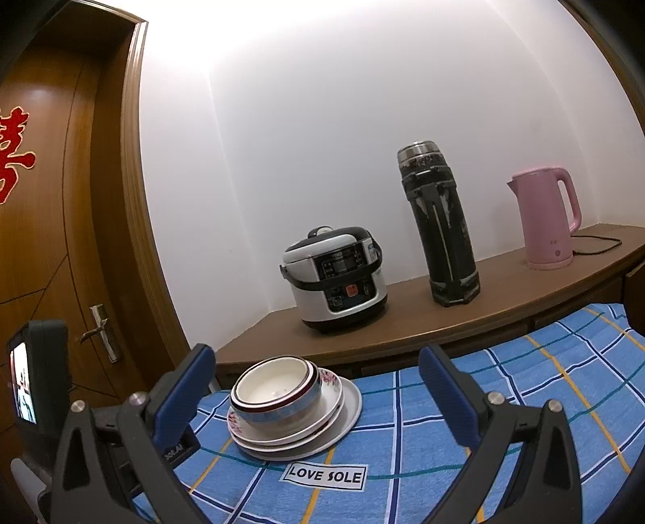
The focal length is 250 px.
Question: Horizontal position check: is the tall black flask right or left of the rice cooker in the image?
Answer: Right.

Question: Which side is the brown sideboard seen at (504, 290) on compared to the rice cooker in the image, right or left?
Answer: Right.

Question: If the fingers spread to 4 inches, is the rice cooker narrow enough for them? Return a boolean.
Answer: False

